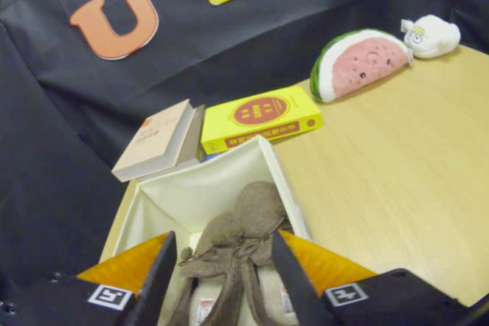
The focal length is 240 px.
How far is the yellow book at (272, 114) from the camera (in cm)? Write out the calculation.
Physical size: about 27.4 cm
Edges: (202, 132), (315, 104)
Size in pixels = sqrt((315 - 202)^2 + (132 - 104)^2) = 116 px
Distance from the camera = focal length * physical size / size in pixels = 240 * 27.4 / 116 = 56.7 cm
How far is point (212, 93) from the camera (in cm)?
86.4
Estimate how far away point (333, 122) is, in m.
0.507
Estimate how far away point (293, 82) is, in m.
0.847
